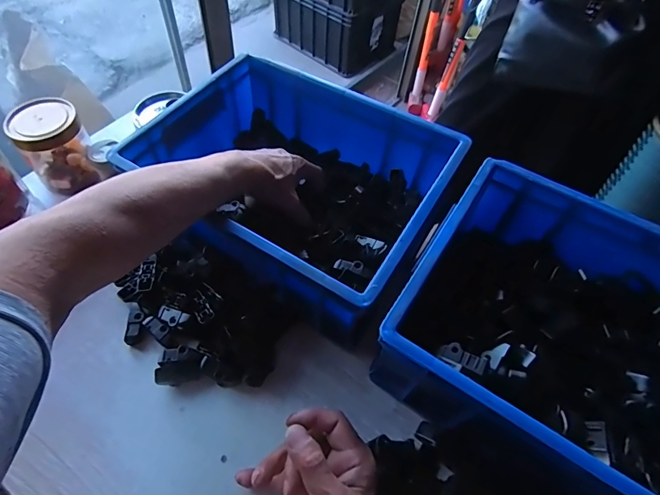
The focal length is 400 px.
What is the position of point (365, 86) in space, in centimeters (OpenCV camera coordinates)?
(17.4, -81.9, 204.4)

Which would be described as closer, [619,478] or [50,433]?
[619,478]

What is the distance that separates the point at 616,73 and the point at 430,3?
38.74 inches

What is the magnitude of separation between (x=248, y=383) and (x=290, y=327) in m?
0.075

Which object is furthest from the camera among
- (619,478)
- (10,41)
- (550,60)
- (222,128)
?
(10,41)

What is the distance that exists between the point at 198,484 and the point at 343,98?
0.467 meters

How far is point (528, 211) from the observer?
18.74 inches

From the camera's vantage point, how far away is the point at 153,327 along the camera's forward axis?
0.445 meters

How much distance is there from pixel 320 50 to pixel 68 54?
1.318 metres

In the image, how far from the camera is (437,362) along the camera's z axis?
33.2 cm

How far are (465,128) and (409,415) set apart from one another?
0.807m

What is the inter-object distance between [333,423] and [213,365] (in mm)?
149

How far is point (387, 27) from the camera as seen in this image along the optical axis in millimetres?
2044

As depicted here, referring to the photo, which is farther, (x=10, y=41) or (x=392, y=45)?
(x=392, y=45)

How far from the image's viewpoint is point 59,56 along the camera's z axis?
1937 mm

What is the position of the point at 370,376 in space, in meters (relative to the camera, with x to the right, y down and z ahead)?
(0.042, 0.138, 0.446)

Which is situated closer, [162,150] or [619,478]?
[619,478]

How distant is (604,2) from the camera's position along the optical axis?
2.383ft

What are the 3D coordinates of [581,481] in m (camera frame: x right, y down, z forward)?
(0.216, 0.201, 0.375)

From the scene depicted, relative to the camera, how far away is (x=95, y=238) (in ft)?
0.914

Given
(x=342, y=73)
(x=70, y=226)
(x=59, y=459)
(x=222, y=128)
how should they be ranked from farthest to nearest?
(x=342, y=73) → (x=222, y=128) → (x=59, y=459) → (x=70, y=226)

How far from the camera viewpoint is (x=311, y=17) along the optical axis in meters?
1.988

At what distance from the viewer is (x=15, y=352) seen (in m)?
0.216
